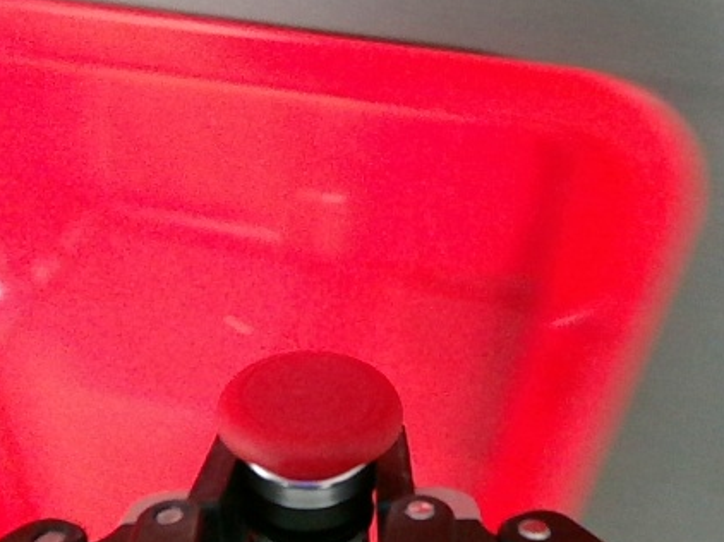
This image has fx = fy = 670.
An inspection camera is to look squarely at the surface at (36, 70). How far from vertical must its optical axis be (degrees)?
1°

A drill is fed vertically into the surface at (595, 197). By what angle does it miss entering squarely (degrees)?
44°

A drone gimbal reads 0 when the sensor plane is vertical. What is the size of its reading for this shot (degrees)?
56°

